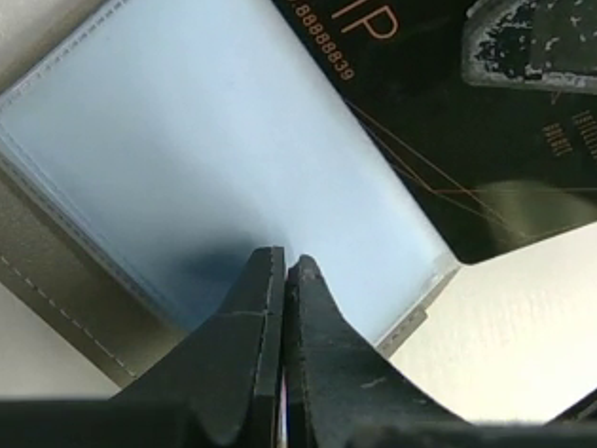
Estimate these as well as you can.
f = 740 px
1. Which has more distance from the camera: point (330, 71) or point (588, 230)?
Point (588, 230)
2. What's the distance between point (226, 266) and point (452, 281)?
Around 6.4 centimetres
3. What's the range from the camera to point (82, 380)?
Around 14.2 centimetres
